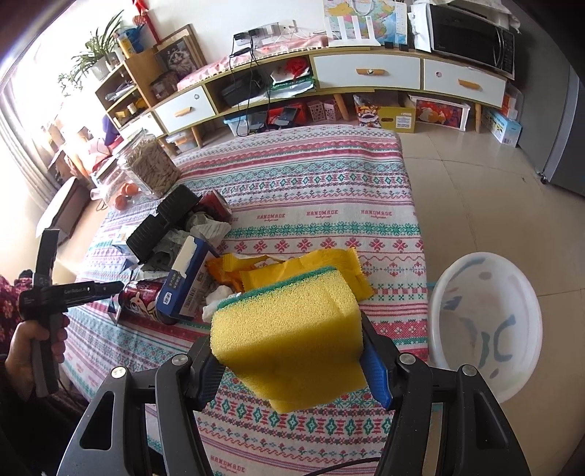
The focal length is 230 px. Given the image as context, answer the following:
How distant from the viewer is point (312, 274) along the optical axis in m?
0.095

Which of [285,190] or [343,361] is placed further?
[285,190]

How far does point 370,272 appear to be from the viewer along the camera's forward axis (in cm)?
22.9

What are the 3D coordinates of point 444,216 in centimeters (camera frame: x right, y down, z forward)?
(47.3, -12.9, 58.5)

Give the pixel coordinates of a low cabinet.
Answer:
[365, 69]

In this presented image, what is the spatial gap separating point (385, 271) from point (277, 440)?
0.665 feet

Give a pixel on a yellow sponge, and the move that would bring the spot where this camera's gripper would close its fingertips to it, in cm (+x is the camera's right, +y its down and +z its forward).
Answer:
(285,329), offset (-0.4, -1.1, -5.2)

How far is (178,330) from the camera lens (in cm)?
24.4

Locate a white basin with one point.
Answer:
[486,329]

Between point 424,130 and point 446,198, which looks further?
point 424,130

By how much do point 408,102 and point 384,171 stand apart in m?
0.907

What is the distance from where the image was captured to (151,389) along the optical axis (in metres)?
0.058

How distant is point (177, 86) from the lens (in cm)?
83.9

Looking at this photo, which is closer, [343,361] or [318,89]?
[343,361]

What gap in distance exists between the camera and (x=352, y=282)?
0.210 m

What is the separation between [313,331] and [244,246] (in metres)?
0.224

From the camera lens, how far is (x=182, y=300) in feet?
0.708

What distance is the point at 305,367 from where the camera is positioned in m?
0.084

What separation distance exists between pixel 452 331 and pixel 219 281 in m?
0.416

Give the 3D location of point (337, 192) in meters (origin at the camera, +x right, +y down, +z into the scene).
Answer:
(0.059, -0.089, 0.294)

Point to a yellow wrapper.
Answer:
[292,271]
